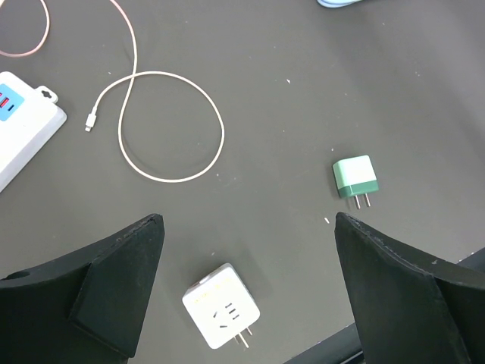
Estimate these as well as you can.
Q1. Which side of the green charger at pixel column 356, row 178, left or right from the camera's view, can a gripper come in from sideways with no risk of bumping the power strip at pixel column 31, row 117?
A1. Right.

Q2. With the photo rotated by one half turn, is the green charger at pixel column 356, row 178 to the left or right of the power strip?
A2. Left.

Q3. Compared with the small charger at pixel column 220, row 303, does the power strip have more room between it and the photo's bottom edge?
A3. Yes.

